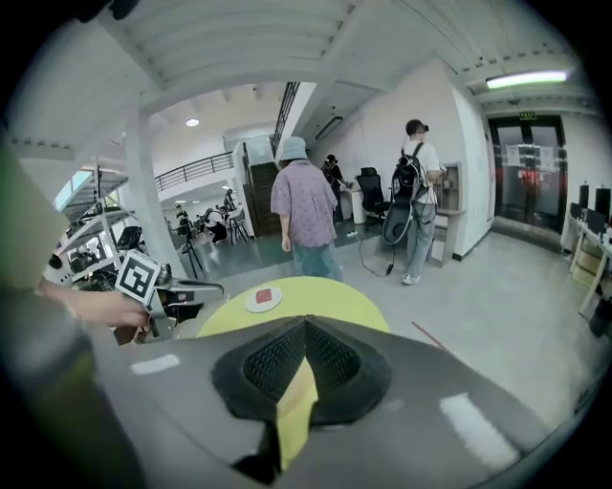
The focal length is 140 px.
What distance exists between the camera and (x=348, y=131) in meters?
2.885

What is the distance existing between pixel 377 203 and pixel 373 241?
2.655 feet

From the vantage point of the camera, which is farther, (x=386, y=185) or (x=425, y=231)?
(x=386, y=185)

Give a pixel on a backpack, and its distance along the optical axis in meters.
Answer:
[407,176], 1.128 meters

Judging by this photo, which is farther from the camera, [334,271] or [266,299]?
[334,271]

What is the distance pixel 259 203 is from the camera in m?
4.288

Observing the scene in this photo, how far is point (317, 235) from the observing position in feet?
3.504

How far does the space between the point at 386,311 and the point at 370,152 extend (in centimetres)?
294.9

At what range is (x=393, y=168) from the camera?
2173 mm

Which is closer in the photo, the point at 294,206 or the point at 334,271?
the point at 294,206

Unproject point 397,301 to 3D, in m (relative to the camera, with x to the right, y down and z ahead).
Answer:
(0.906, 0.563, 1.248)

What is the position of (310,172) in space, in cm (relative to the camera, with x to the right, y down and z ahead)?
(2.9, -53.0, 98.5)

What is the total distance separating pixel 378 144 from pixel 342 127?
1.335 meters

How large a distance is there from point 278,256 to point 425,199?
6.313 feet

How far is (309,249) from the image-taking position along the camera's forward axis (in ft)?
3.779

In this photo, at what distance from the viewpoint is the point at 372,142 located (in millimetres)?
2392

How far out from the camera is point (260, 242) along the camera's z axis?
294.8cm

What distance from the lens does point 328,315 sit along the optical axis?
41.8cm
